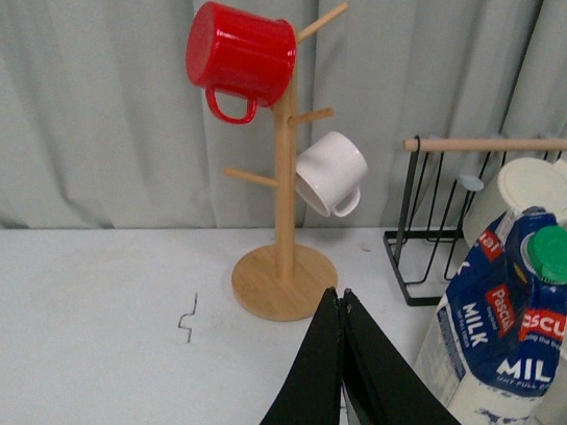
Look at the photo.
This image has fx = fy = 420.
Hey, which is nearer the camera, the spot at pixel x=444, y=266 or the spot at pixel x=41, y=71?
the spot at pixel x=41, y=71
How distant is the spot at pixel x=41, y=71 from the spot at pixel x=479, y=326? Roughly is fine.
around 49 centimetres
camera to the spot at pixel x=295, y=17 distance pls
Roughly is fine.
around 42 centimetres
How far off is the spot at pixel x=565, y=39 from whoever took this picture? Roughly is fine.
around 43 centimetres
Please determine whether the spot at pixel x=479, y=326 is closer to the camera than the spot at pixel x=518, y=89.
yes
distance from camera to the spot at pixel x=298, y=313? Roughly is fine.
around 45 centimetres
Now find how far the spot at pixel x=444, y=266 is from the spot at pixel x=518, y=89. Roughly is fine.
around 23 centimetres
